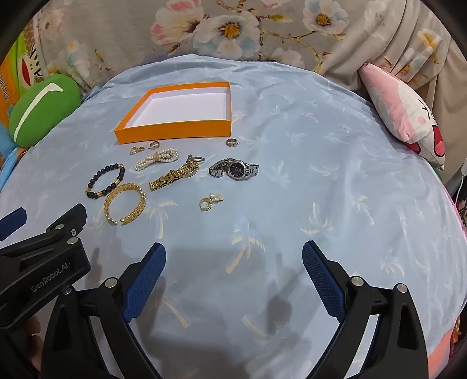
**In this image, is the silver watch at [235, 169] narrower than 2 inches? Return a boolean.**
True

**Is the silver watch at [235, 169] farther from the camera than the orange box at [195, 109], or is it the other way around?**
That's the orange box.

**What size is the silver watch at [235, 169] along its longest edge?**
2.3 inches, roughly.

